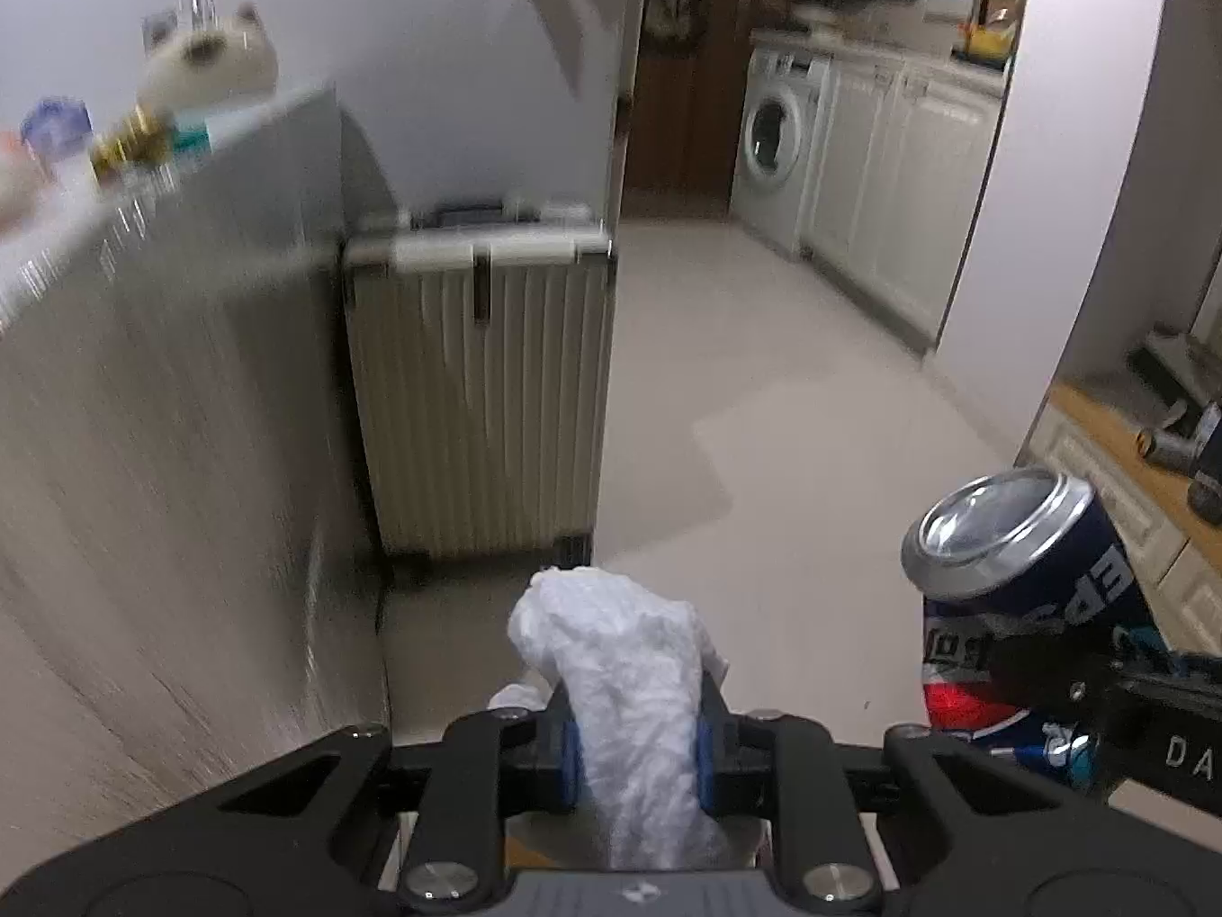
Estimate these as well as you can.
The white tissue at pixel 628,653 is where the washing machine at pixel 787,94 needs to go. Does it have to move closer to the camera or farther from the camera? closer
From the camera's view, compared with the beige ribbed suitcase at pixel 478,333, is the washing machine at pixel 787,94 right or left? right
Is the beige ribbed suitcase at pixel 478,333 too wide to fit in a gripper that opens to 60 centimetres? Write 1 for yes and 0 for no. 0
